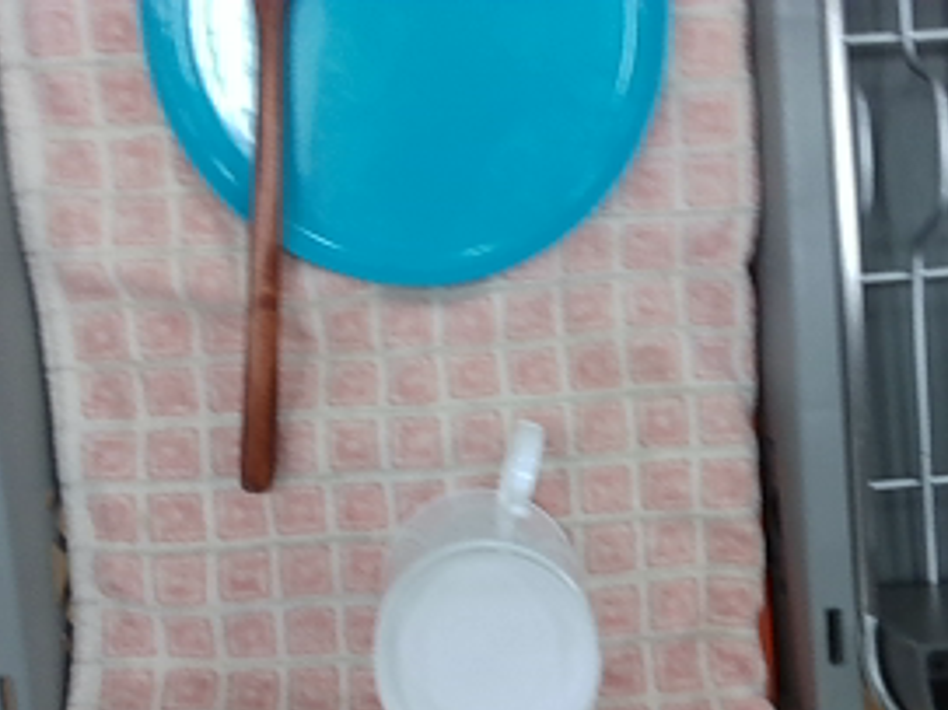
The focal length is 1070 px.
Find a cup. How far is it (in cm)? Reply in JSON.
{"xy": [487, 641], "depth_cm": 31.4}
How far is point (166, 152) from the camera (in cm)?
37.5
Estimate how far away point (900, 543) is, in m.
0.453
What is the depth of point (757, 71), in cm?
36.8
